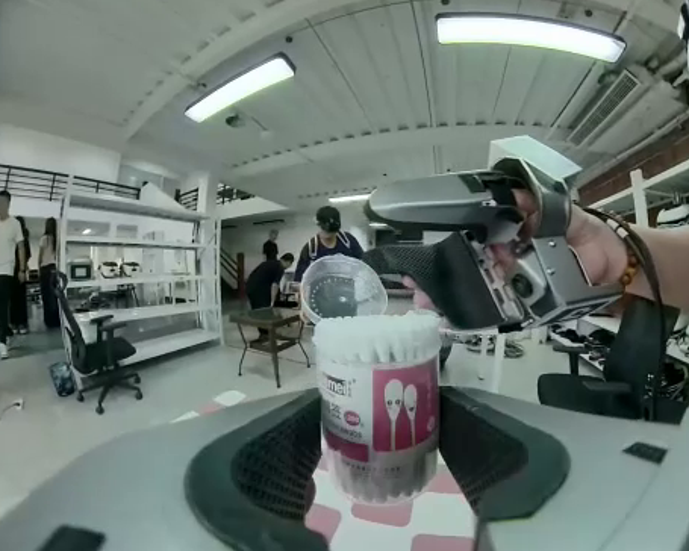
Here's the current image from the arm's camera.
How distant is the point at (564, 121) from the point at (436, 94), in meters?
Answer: 1.623m.
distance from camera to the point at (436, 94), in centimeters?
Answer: 186.1cm.
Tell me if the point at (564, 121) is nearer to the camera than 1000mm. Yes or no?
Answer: No.
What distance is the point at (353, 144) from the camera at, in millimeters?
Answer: 2916mm.
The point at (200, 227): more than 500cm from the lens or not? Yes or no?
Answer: No.
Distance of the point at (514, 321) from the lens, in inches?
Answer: 5.9in.
